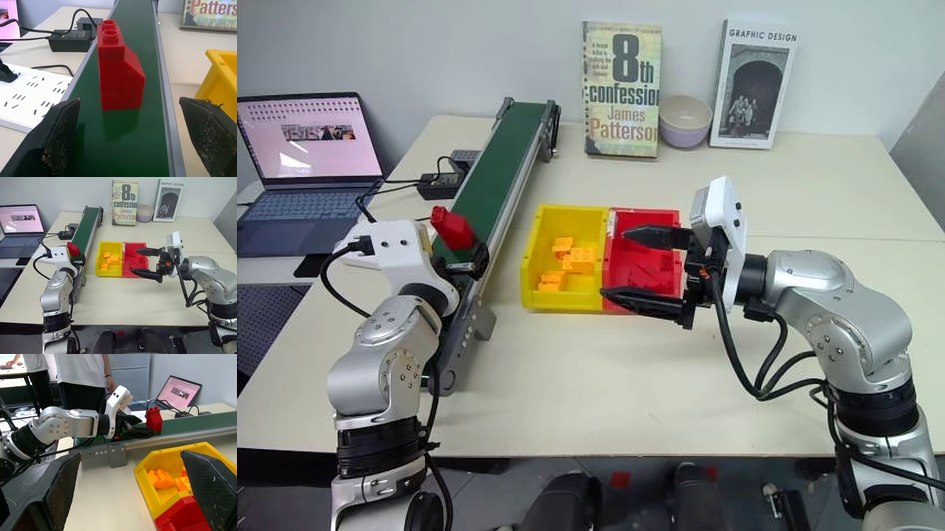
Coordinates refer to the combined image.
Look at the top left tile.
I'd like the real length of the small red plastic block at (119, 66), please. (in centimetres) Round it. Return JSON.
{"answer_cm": 6}

